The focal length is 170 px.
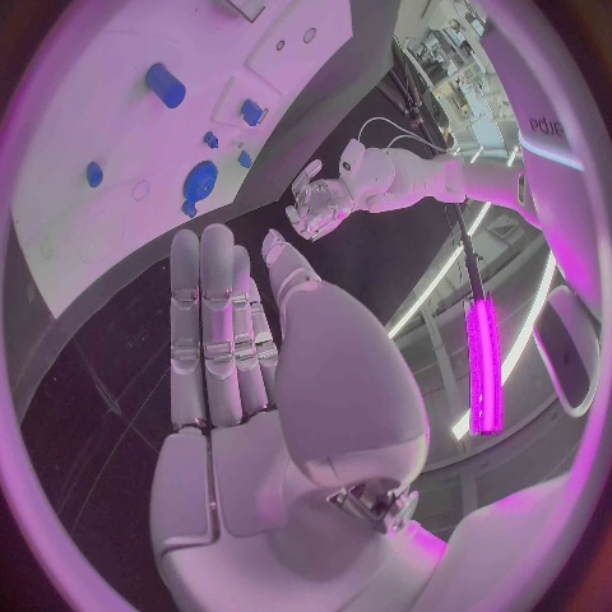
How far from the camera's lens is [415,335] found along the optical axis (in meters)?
2.585

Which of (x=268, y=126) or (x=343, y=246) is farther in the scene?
(x=343, y=246)

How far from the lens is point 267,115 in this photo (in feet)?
0.674

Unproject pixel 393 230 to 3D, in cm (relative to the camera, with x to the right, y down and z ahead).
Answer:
(62.2, -39.9, 100.4)

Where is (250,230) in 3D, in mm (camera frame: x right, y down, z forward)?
(-278, -339, 912)

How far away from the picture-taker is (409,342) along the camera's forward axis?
261.7cm

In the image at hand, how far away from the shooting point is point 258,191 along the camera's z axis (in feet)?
1.534

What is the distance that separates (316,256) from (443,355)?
226.3 centimetres

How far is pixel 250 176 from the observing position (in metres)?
0.352

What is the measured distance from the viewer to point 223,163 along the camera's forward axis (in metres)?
0.233

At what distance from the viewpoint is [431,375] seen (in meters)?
2.174

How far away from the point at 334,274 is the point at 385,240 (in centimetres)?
39.7

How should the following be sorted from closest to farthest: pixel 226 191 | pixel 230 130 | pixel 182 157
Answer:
pixel 182 157, pixel 230 130, pixel 226 191

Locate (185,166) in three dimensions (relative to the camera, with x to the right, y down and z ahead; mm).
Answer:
(-148, -144, 165)

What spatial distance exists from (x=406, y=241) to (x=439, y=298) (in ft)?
7.777

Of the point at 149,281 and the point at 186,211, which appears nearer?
the point at 186,211

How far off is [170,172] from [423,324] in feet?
10.858

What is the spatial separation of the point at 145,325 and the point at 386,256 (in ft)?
4.433

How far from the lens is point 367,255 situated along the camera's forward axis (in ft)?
3.422

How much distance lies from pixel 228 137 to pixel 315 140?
0.424 meters

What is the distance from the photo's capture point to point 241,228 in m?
0.902

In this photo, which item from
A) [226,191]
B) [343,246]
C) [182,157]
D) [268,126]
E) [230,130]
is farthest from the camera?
[343,246]

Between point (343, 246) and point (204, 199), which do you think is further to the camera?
point (343, 246)
